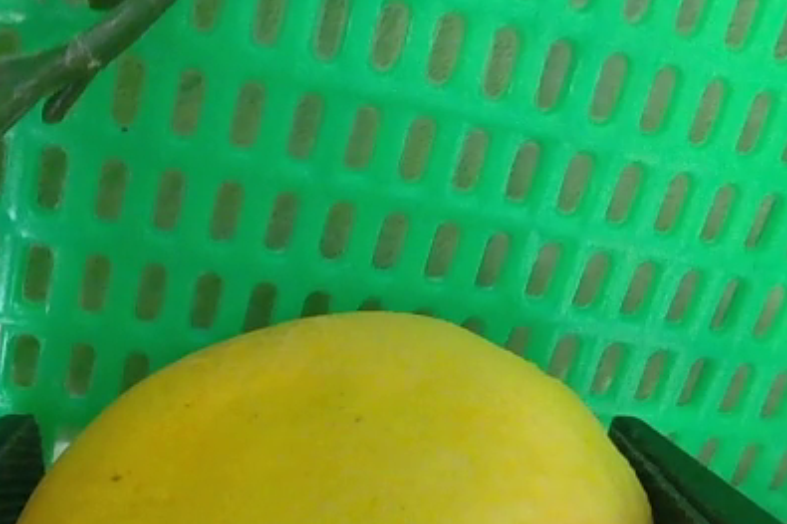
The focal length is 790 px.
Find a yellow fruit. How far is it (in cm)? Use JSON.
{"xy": [341, 497], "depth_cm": 7.2}
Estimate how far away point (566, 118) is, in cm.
9.2
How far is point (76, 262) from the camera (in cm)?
9.3
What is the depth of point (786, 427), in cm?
11.2
